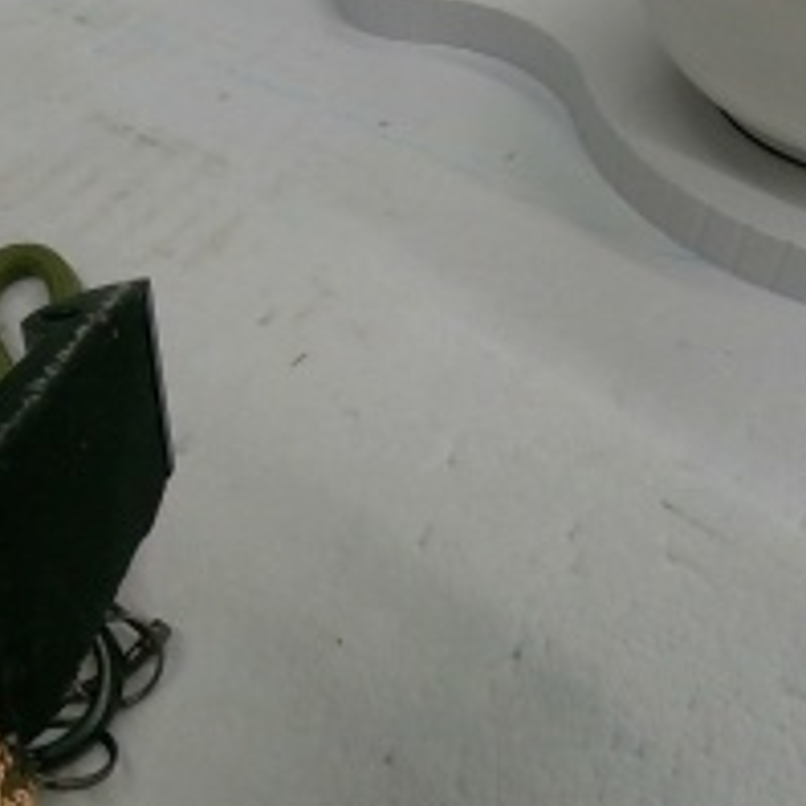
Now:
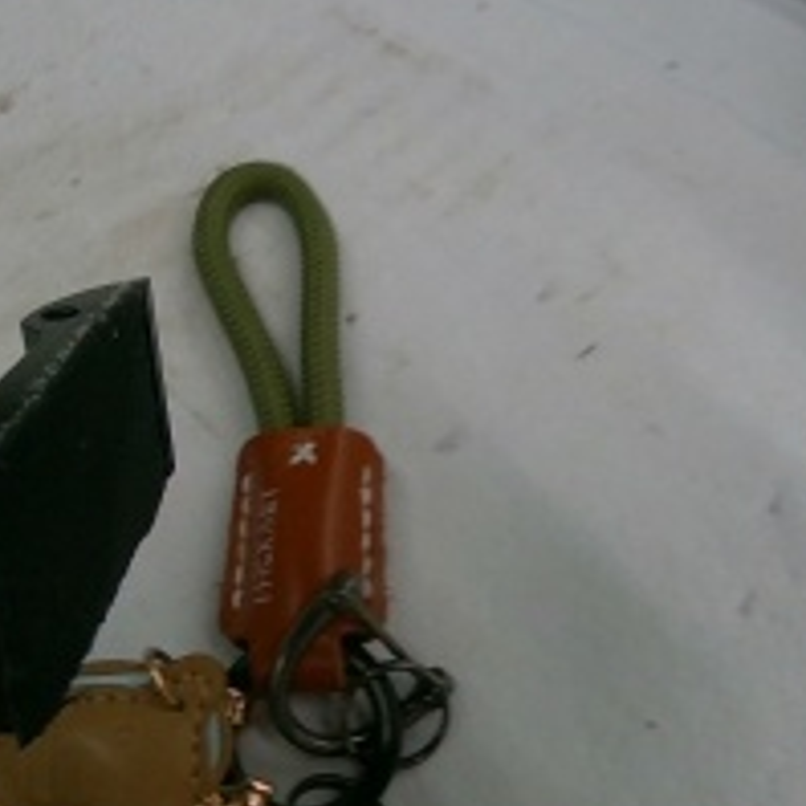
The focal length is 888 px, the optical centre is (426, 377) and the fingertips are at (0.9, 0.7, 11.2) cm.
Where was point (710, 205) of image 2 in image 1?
[411, 231]
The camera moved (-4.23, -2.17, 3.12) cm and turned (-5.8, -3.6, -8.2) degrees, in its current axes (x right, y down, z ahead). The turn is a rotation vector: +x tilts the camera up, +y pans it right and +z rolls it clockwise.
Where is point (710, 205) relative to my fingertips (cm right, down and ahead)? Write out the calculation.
In image 1: (411, 231)
Lens distortion: small
Without the rotation = (411, 231) rotated by (5.8, 3.6, 8.2) degrees = (495, 140)
Shift in x = 495 - 710 = -215 px
Pixels from centre = 495 - 426 = 69 px
Depth = (focal length * move right - pixels from centre * move ahead) / shift = (888 * (-4.23) - 69 * 3.12) / (-215) = (-3756.24 - 215.28) / (-215) = -3971.52 / (-215) = 18.5 cm
Right of the camera = (x - centre x) * depth / focal length = (710 - 426) * 18.5 / 888 = 5.9 cm
Down from the camera = (y - centre y) * depth / focal length = (205 - 377) * 18.5 / 888 = -3.6 cm
From the fingertips = (right, down, depth) - fingertips = (5.9, -3.6, 18.5) - (0.9, 0.7, 11.2) = (5.0, -4.3, 7.3) cm
If I closed now, would that point be between the fingertips? no
